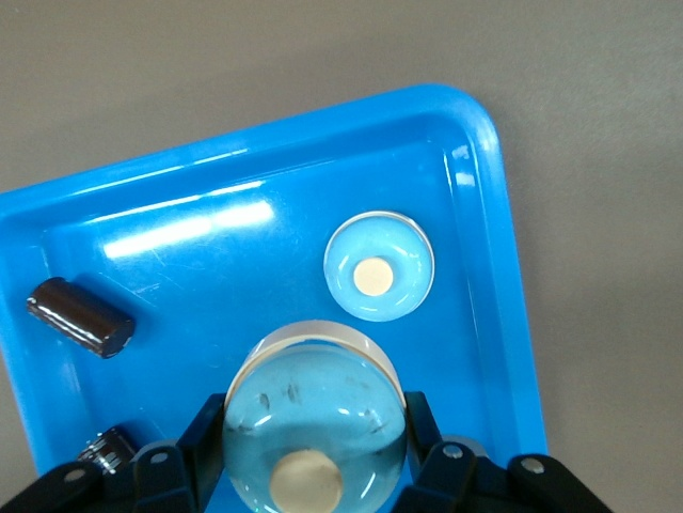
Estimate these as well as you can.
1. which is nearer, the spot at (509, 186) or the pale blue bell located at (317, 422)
pale blue bell located at (317, 422)
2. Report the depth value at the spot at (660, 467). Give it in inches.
9.4
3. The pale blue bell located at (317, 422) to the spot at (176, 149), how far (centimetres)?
17.8
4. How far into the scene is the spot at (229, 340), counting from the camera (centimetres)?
27.2
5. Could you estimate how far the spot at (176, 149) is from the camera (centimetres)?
22.9
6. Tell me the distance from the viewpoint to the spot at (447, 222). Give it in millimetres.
236
